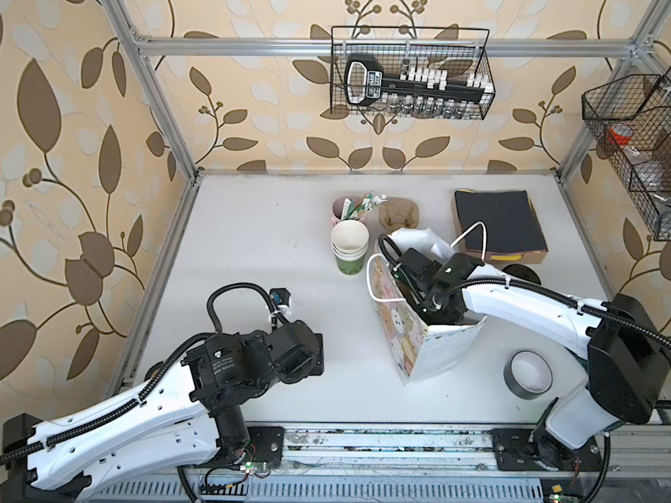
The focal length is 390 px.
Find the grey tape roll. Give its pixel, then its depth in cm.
(519, 392), 82.6 cm
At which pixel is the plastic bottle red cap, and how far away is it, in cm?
(643, 160), 70.3 cm
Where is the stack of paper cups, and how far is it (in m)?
(349, 240), 0.967 m
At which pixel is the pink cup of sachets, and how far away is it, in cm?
(344, 206), 90.0 cm
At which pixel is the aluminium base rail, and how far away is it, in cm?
(477, 444), 76.7 cm
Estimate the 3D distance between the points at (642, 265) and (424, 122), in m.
0.652
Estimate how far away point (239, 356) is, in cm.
52.6
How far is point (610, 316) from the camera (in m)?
0.450
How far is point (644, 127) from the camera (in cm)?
88.1
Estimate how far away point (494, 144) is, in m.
1.174
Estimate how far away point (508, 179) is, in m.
1.220
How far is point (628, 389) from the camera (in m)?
0.433
